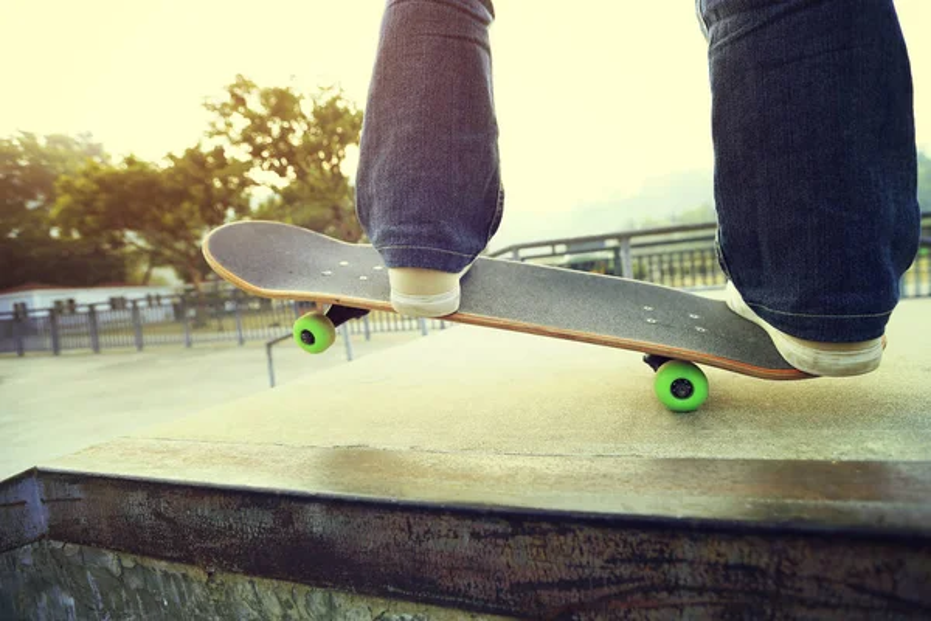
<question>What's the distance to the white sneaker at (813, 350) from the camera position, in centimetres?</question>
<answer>roughly 62 centimetres</answer>
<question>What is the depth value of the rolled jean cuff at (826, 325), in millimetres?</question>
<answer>roughly 603 millimetres</answer>
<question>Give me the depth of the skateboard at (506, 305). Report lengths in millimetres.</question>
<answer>roughly 803 millimetres</answer>
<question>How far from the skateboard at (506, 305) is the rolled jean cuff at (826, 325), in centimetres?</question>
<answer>roughly 37 centimetres</answer>
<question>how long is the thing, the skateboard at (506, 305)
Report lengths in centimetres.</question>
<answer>roughly 86 centimetres</answer>
